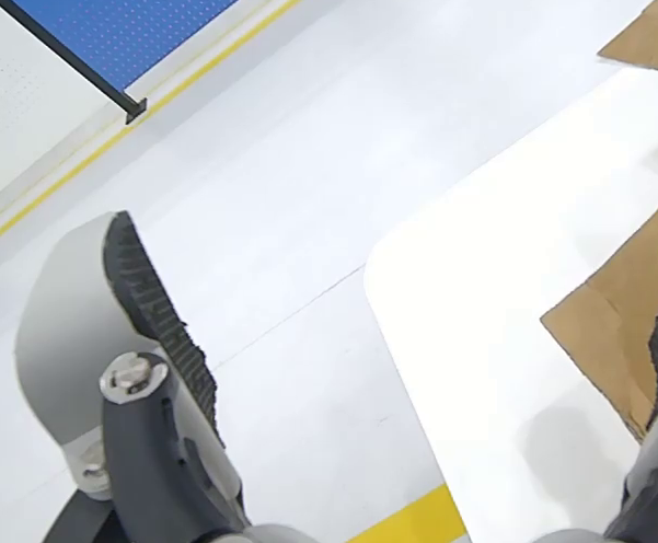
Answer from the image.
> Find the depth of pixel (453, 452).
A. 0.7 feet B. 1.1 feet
B
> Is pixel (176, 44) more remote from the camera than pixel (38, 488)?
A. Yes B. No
A
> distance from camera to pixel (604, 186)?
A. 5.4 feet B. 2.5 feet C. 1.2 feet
C
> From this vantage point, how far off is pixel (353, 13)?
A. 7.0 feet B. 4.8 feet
A
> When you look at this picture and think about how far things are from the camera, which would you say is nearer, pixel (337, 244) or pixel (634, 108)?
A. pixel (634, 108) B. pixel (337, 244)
A
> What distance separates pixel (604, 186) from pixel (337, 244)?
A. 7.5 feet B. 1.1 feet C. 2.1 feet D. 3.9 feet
D
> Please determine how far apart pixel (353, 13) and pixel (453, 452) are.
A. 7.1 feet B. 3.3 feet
A
